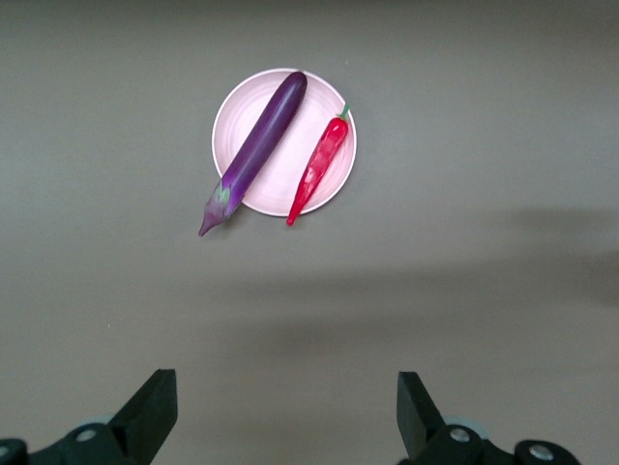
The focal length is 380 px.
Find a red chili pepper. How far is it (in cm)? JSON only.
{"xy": [334, 136], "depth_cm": 50.3}
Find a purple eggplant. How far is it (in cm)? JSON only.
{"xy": [276, 118], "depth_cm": 48.8}
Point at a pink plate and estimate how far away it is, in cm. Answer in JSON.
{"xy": [272, 193], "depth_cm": 53.8}
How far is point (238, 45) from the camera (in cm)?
52.8
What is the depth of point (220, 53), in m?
0.529
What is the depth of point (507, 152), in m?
0.527
